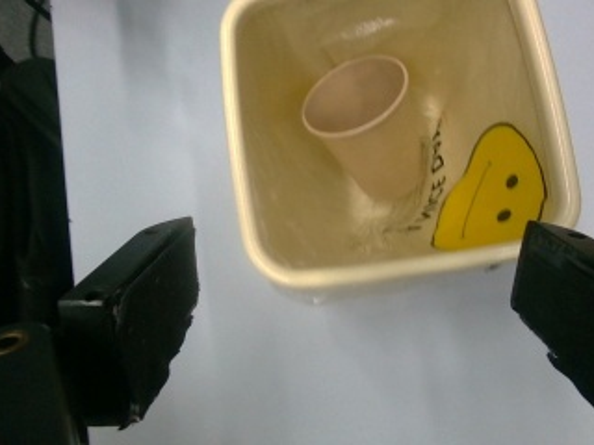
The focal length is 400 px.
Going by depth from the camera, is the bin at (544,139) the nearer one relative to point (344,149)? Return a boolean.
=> True
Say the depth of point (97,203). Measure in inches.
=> 13.9 inches, roughly.
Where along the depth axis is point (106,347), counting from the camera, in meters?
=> Its depth is about 0.064 meters.
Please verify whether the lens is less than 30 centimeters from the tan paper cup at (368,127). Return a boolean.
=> True
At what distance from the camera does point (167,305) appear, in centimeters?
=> 7.9 centimeters.
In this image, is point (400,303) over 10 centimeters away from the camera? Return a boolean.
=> True
